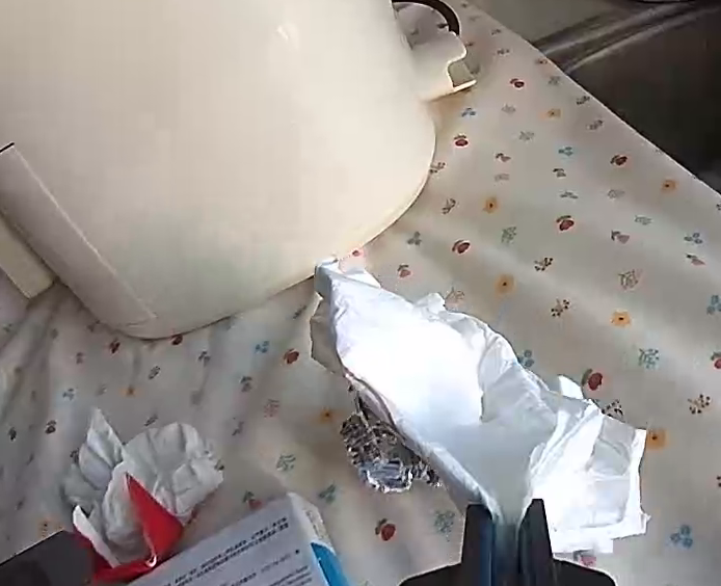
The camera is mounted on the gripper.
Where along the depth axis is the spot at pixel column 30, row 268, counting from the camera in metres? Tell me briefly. Roughly 0.358 meters.
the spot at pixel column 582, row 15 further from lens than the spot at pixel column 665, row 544 Yes.
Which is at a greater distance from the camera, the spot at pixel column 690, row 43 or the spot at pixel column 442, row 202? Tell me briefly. The spot at pixel column 690, row 43 sits farther back.
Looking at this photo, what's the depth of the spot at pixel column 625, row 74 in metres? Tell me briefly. 0.362 meters or so.
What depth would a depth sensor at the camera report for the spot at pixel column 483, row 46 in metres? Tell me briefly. About 0.363 meters.
